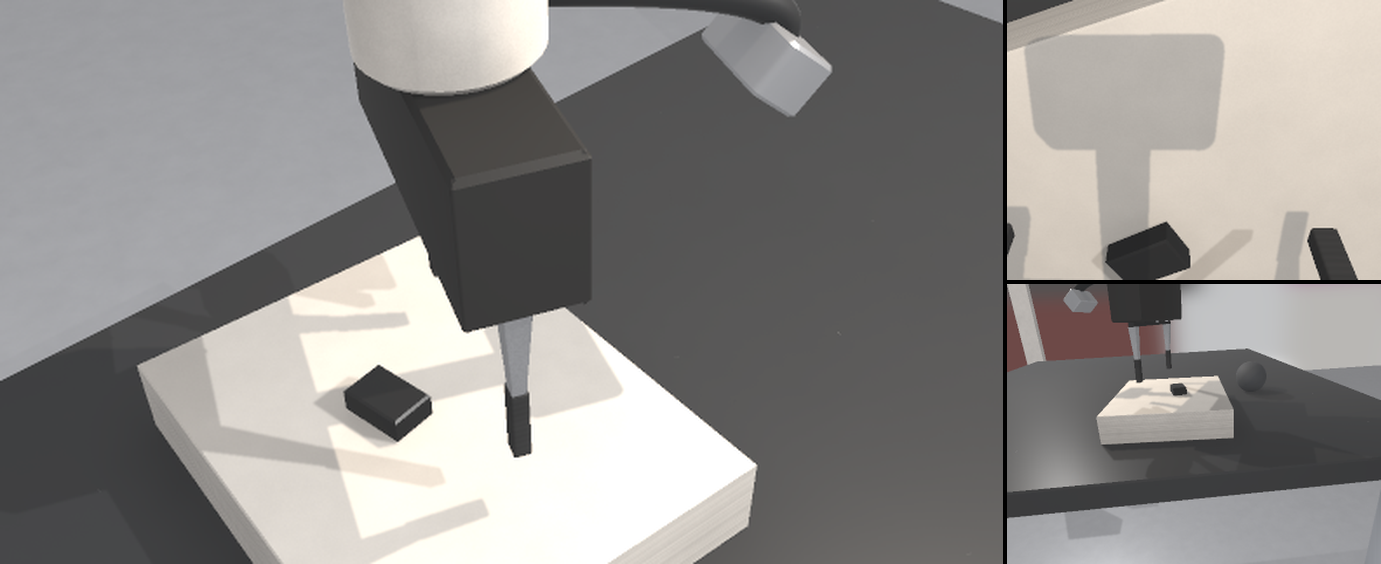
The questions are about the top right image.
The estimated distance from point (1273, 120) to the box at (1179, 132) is 3.3 centimetres.
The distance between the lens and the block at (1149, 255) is 17.4 centimetres.
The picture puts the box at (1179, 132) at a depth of 15.4 centimetres.
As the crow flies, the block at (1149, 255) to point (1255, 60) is 9.0 centimetres.
